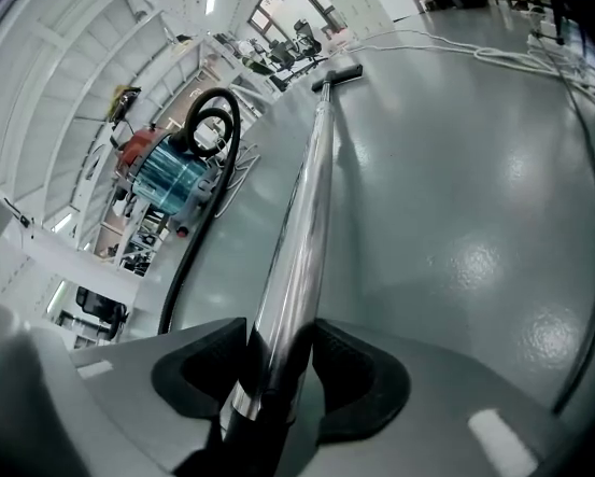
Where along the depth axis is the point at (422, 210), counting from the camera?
153 millimetres
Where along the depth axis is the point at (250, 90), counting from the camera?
1010 millimetres
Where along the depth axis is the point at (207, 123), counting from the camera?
3780 millimetres
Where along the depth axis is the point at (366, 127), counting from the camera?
267 millimetres
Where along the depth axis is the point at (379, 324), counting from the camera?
133 millimetres
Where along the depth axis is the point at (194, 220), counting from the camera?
653 millimetres
